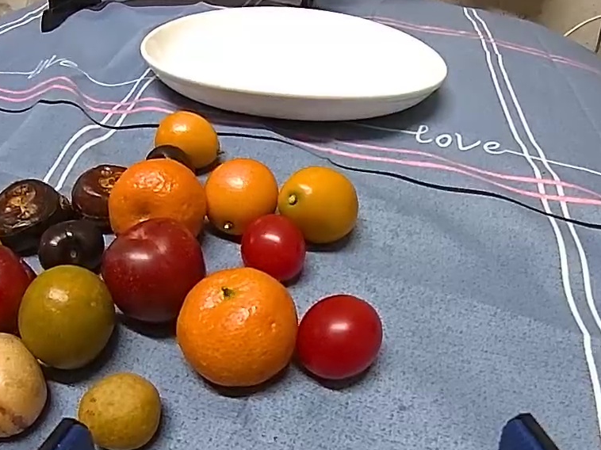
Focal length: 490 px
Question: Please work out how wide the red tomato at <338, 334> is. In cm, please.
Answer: About 3.0 centimetres, judging by the image.

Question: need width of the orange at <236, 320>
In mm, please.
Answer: Around 43 millimetres across.

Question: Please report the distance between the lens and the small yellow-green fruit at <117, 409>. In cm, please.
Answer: Roughly 14.3 centimetres from the viewpoint.

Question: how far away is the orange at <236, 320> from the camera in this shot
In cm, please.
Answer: About 16.2 centimetres.

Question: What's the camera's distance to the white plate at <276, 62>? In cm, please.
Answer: Roughly 40.5 centimetres.

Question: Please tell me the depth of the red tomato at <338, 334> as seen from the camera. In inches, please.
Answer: The red tomato at <338, 334> sits about 6.7 inches away.

